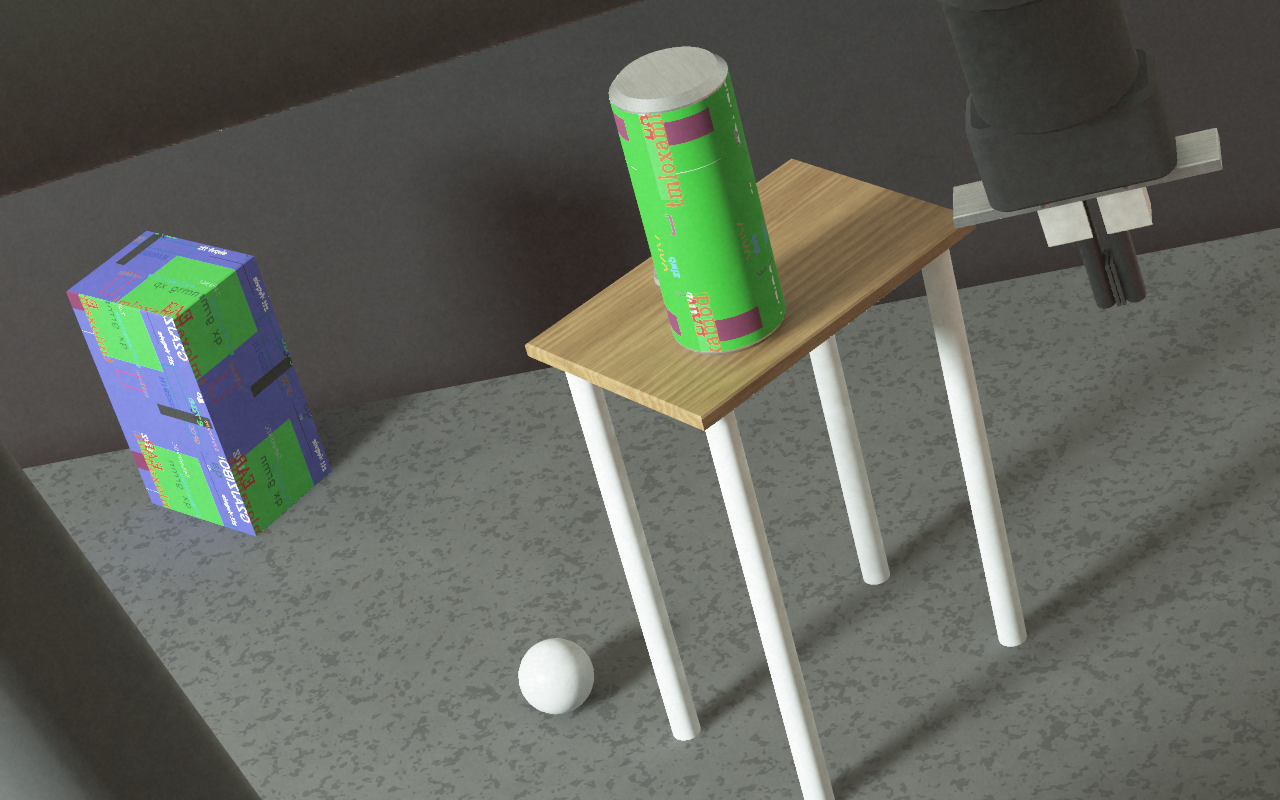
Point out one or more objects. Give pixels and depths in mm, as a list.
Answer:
- can (698, 199): 1238 mm

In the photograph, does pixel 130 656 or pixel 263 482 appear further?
pixel 263 482

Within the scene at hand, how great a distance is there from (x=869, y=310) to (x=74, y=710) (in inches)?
34.89

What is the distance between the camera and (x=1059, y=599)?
1.49 metres

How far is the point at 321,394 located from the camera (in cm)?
206.0

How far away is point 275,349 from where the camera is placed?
1.69 meters

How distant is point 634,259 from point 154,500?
409 mm

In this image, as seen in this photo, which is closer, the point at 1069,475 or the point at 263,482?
the point at 1069,475

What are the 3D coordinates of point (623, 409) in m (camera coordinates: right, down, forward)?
(-0.010, 0.006, 1.731)

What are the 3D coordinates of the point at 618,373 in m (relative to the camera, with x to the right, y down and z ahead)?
(-0.010, -0.012, 1.296)

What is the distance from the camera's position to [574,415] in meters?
1.74

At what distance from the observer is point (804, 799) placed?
1403mm

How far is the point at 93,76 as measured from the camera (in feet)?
2.85

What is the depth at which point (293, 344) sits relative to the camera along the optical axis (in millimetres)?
2036

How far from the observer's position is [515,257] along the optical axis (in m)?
1.99

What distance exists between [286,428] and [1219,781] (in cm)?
62.6

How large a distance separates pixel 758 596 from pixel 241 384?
1.524ft

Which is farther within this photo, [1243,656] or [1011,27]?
[1243,656]
